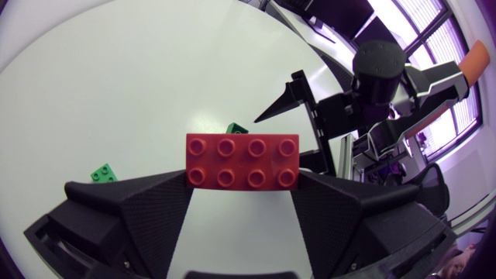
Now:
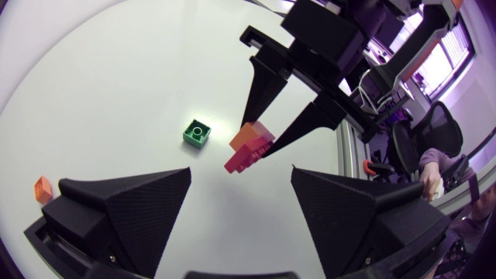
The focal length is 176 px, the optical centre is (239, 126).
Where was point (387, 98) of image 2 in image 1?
[390, 149]
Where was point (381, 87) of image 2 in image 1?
[387, 139]
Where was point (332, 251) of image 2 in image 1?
on the gripper
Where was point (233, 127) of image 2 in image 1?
hidden
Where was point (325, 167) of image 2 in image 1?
hidden
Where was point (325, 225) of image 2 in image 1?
on the gripper
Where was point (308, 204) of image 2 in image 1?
on the gripper
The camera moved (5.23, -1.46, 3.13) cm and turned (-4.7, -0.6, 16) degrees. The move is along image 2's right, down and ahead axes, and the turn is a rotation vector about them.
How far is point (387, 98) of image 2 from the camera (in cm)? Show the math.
Match in image 1: (390, 149)
Lens distortion: too large to triangulate
Depth ≈ 26.4 cm
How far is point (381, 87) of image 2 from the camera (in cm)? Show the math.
Match in image 1: (387, 139)
Lens distortion: too large to triangulate
Depth ≈ 27.0 cm
